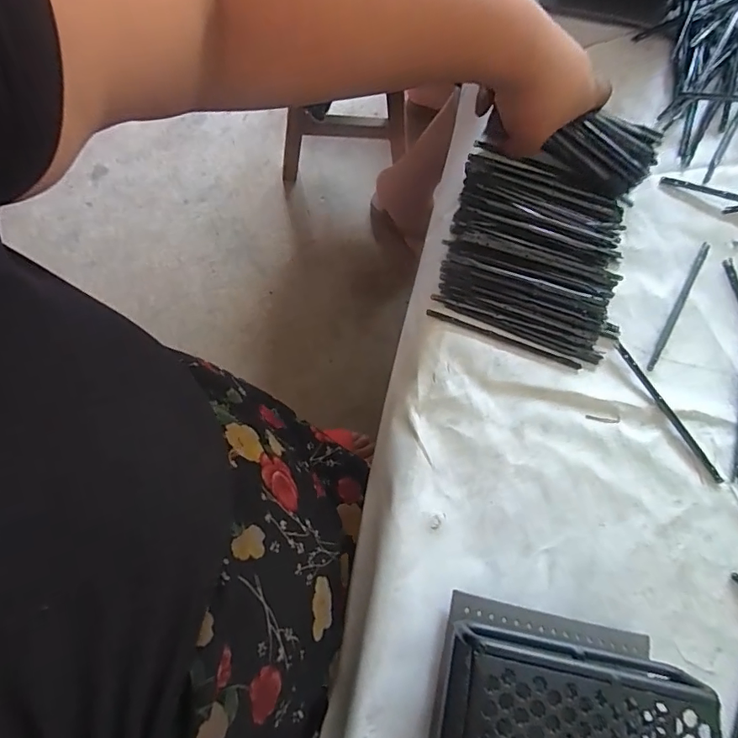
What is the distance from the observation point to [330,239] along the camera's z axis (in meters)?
0.962

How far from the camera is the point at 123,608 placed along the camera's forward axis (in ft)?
0.605

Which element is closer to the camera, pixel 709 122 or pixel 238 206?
pixel 709 122

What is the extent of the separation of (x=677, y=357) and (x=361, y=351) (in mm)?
574

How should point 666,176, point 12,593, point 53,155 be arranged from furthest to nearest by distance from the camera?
point 666,176
point 53,155
point 12,593

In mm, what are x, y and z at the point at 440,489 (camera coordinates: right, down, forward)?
(56, 94, 374)

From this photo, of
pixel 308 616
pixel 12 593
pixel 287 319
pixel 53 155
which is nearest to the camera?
pixel 12 593

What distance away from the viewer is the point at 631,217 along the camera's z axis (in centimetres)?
42.5

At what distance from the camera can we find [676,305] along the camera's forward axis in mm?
410

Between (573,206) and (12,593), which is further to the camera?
(573,206)

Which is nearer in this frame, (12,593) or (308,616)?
(12,593)

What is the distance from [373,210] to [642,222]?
24.06 inches

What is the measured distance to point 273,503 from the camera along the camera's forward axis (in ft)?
1.111

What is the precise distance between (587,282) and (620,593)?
0.239m

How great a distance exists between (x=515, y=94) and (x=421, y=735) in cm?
45.3

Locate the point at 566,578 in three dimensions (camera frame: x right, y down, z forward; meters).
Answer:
(0.147, 0.156, 0.357)

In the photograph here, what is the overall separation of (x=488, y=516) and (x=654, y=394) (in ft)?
0.554

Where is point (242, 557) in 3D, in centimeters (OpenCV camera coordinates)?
(-8.0, 11.9, 30.2)

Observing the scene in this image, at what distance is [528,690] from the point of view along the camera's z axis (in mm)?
265

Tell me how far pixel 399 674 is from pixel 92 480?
0.848 ft

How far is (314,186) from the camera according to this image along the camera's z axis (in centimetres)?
101.4

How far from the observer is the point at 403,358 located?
41.4 cm

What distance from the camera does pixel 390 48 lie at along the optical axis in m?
0.292
